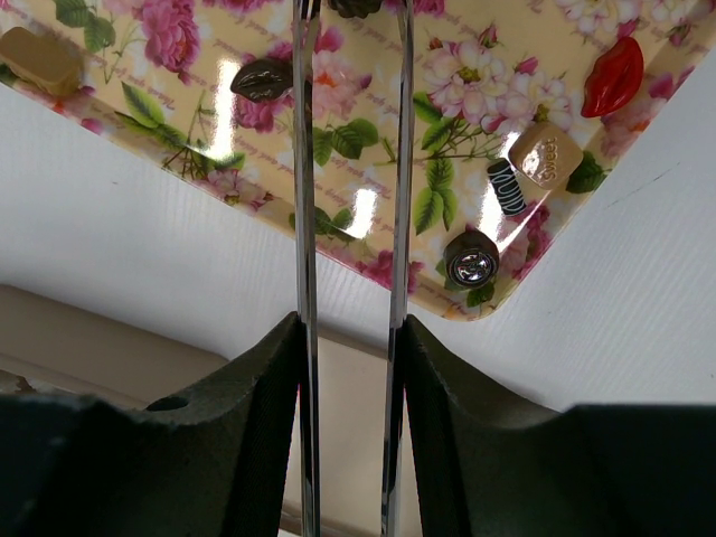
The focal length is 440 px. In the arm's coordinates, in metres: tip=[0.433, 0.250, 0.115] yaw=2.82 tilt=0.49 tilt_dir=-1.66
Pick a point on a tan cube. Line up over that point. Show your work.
Tan cube: at (545, 154)
Going straight down, the gripper lands at: (376, 236)
Gap right in the image ≈ 0.076 m
Gap up in the image ≈ 0.046 m
Image right, in the arm's axes = (cos(yaw), sin(yaw)) = (cos(2.82), sin(2.82)) = (-0.949, 0.316)
Image up, in the arm's axes = (-sin(yaw), cos(yaw)) = (-0.316, -0.949)
Move = gap right × image right + gap up × image up = 0.076 × (-0.949, 0.316) + 0.046 × (-0.316, -0.949) = (-0.087, -0.020) m
New position = tip + move = (0.433, 0.250) + (-0.087, -0.020) = (0.346, 0.230) m
Distance to move = √((-0.087)² + (-0.020)²) = 0.089 m
Lined up before the move (within 0.02 m)? 0.089 ≥ 0.02, so no
